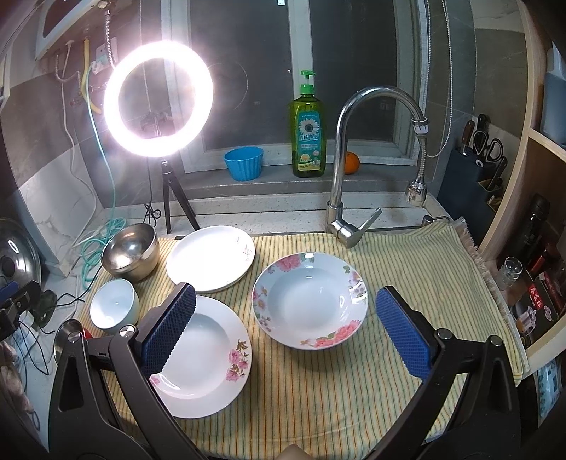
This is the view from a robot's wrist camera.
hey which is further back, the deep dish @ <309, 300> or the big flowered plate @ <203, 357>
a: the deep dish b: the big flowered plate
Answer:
a
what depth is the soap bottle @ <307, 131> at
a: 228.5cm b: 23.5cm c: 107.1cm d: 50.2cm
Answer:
d
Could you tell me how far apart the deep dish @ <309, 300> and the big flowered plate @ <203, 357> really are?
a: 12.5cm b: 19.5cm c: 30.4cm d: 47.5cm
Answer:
b
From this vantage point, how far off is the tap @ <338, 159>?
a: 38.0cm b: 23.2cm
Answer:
a
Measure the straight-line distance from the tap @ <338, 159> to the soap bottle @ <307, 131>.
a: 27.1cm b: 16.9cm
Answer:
b
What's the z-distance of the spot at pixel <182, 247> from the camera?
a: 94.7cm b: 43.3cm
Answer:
b
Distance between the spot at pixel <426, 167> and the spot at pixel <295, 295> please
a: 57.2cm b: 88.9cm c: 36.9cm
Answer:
a
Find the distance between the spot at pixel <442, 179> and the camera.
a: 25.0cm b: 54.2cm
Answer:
b
